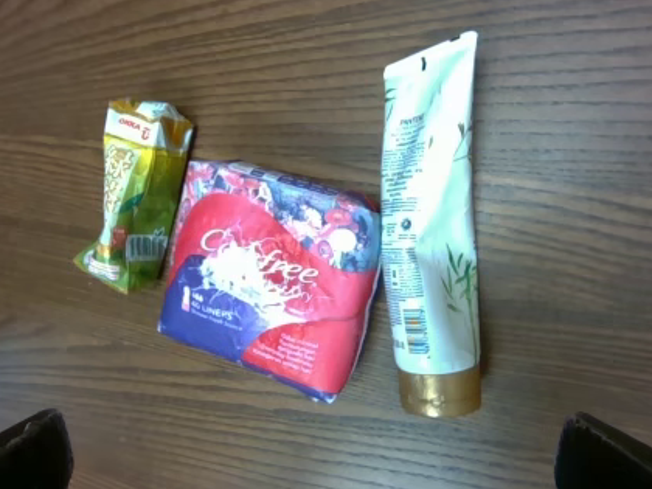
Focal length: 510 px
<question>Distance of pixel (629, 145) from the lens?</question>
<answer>0.288 meters</answer>
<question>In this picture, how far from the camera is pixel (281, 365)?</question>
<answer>0.300 meters</answer>
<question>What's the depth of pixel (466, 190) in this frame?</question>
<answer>0.286 meters</answer>
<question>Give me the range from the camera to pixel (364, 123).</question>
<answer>0.336 meters</answer>
